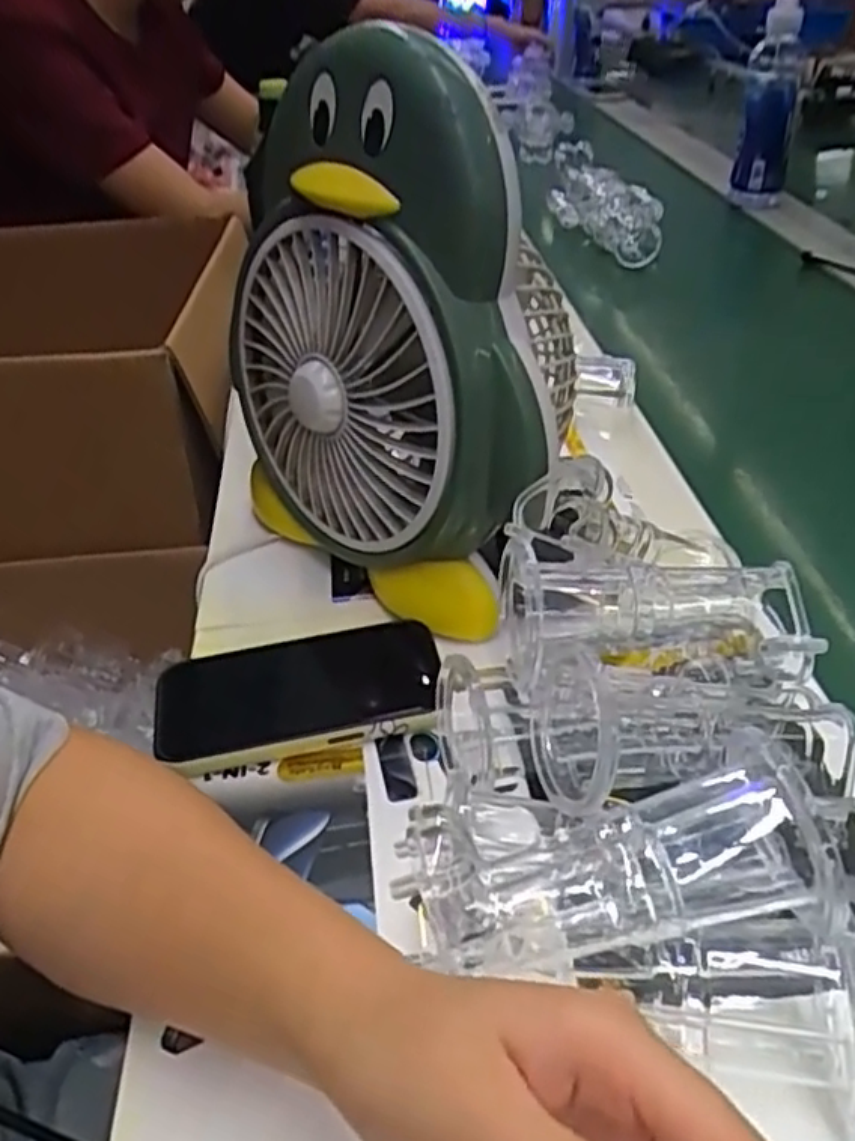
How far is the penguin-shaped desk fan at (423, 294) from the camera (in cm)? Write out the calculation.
Opposite edges: (439, 38), (377, 597)
Actual size ≈ 31.4 cm
Apparent size = √((439 - 377)² + (597 - 38)²) = 562 px
Focal length ≈ 880 px
Distance = focal length · actual size / apparent size = 880 · 31.4 / 562 = 49.2 cm
